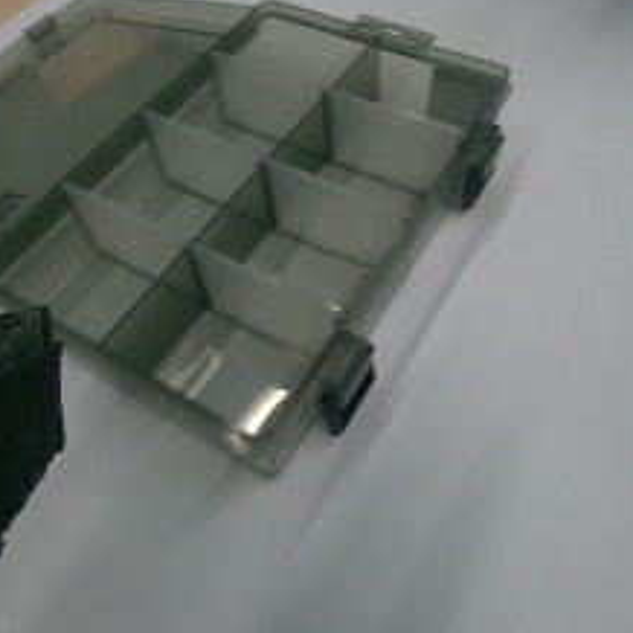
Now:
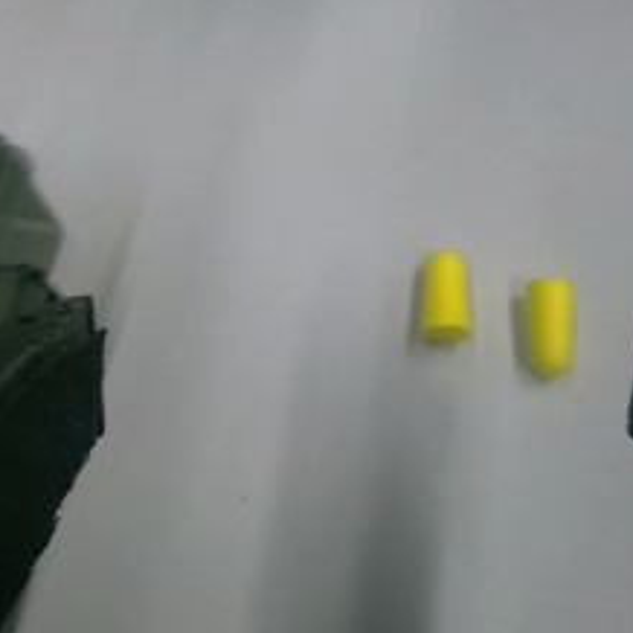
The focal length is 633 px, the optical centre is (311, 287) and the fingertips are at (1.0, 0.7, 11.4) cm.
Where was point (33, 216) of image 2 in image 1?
[493, 123]
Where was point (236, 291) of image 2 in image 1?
[589, 199]
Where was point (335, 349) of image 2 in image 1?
out of view
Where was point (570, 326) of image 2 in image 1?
out of view
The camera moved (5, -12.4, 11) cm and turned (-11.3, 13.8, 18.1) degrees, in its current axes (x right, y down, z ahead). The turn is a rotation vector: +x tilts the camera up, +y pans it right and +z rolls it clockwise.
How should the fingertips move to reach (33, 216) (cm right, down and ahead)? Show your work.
Same point in image 1: (493, 123)
Lens distortion: small
With the camera's turn undone = (493, 123) rotated by (11.3, -13.8, -18.1) degrees = (263, -39)
Shift in y = -39 - 216 = -255 px
Pixels from centre = -39 - 287 = -326 px
Depth = (focal length · move down - pixels from centre · move ahead) / shift = (633 · (-12.4) - (-326) · 11) / (-255) = (-7849.2 - (-3586)) / (-255) = -4263.2 / (-255) = 16.7 cm
Right of the camera = (x - centre x) · depth / focal length = (33 - 311) · 16.7 / 633 = -7.3 cm
Down from the camera = (y - centre y) · depth / focal length = (216 - 287) · 16.7 / 633 = -1.9 cm
From the fingertips = (right, down, depth) - fingertips = (-7.3, -1.9, 16.7) - (1.0, 0.7, 11.4) = (-8.3, -2.6, 5.3) cm
Is that point where the fingertips would close? no
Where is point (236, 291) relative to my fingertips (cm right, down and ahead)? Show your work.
Same point in image 1: (589, 199)
Lens distortion: small
With the camera's turn undone = (589, 199) rotated by (11.3, -13.8, -18.1) degrees = (375, 19)
Shift in y = 19 - 291 = -272 px
Pixels from centre = 19 - 287 = -268 px
Depth = (focal length · move down - pixels from centre · move ahead) / shift = (633 · (-12.4) - (-268) · 11) / (-272) = (-7849.2 - (-2948)) / (-272) = -4901.2 / (-272) = 18.0 cm
Right of the camera = (x - centre x) · depth / focal length = (236 - 311) · 18.0 / 633 = -2.1 cm
Down from the camera = (y - centre y) · depth / focal length = (291 - 287) · 18.0 / 633 = 0.1 cm
From the fingertips = (right, down, depth) - fingertips = (-2.1, 0.1, 18.0) - (1.0, 0.7, 11.4) = (-3.1, -0.6, 6.6) cm
Is that point where the fingertips would close? no
